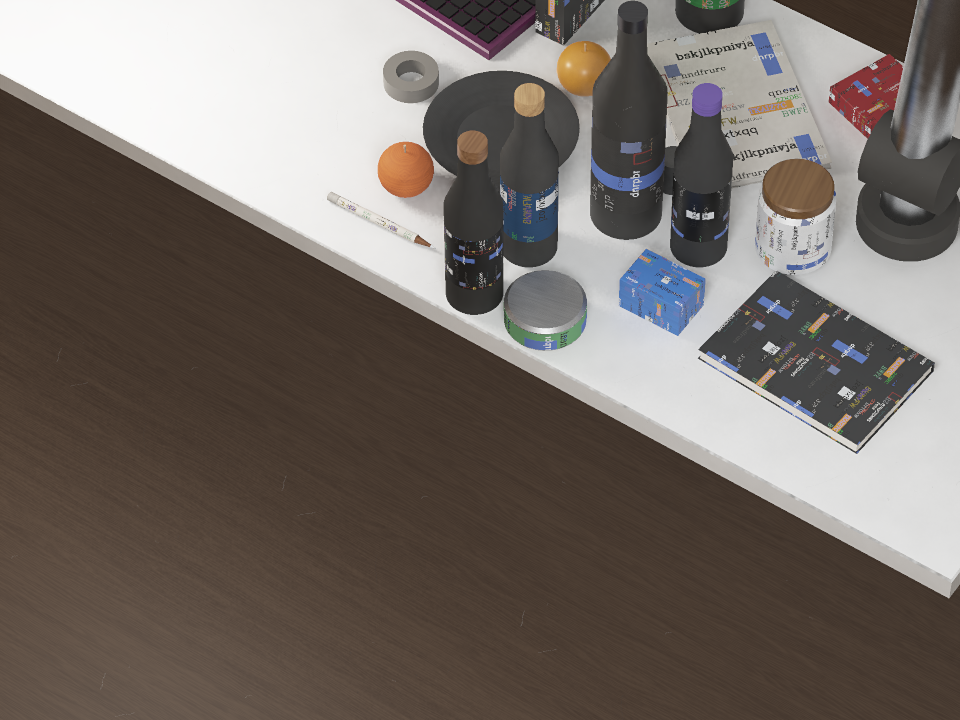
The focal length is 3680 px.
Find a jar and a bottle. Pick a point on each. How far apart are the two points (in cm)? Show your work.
Jar: pixel (795, 217), depth ≈ 374.7 cm
Bottle: pixel (529, 183), depth ≈ 372.7 cm
Gap in the image plane ≈ 27.3 cm
Depth gap = 374.7 - 372.7 = 2.0 cm
Straight-line distance = sqrt(gap in the image plane^2 + depth gap^2) = sqrt(27.3^2 + 2.0^2) = 27.4 cm
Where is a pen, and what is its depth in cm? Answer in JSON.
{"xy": [377, 219], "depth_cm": 385.9}
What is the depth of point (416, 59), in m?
3.99
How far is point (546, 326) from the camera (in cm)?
373.3
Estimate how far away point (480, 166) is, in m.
3.64
